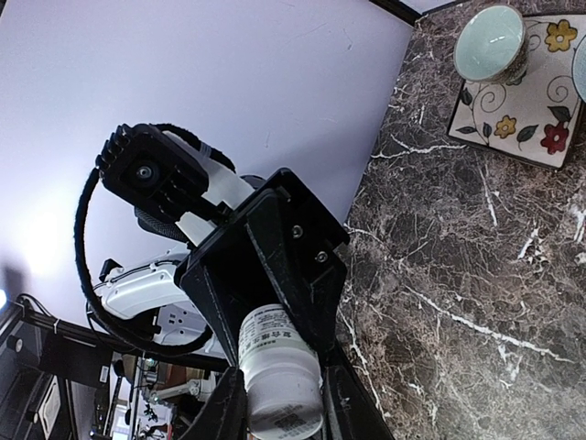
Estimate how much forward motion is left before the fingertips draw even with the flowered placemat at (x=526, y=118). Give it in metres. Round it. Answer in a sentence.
The flowered placemat at (x=526, y=118) lies ahead of the gripper tips, along the gripper axis, by 0.25 metres.
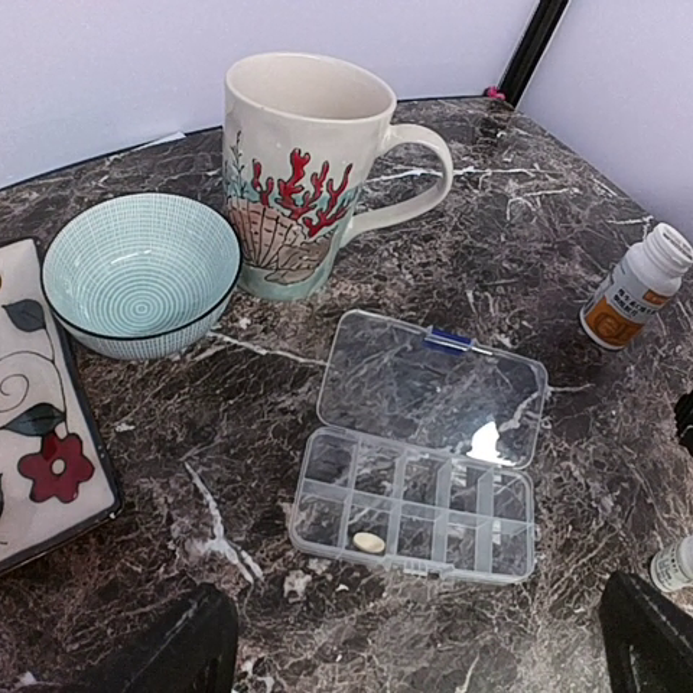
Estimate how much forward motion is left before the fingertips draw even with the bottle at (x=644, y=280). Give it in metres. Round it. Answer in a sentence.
The bottle at (x=644, y=280) lies ahead of the gripper tips, along the gripper axis, by 0.27 metres.
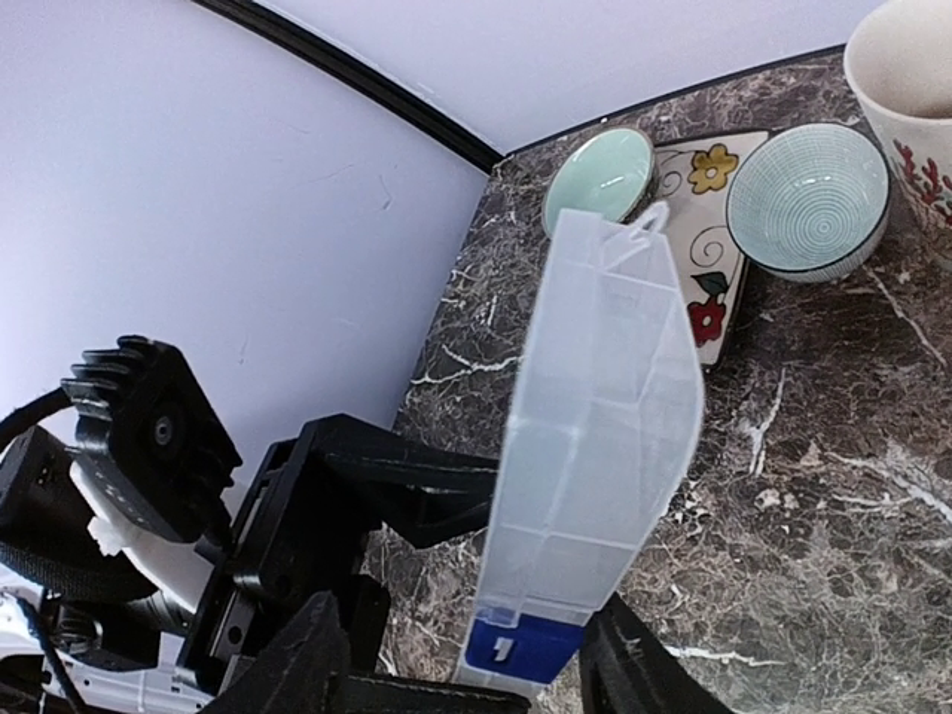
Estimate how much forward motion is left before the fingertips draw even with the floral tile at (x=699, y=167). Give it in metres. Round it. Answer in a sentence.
The floral tile at (x=699, y=167) lies ahead of the gripper tips, along the gripper axis, by 0.35 metres.
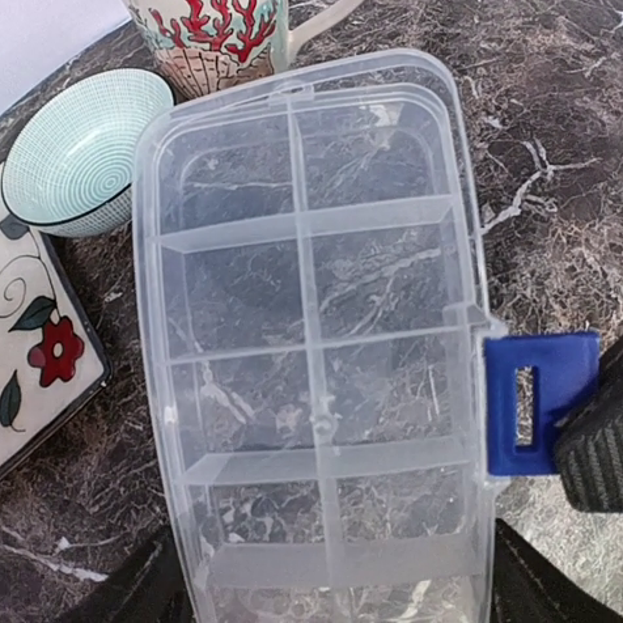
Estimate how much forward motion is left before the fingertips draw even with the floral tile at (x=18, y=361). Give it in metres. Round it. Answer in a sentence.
The floral tile at (x=18, y=361) lies ahead of the gripper tips, along the gripper axis, by 0.12 metres.
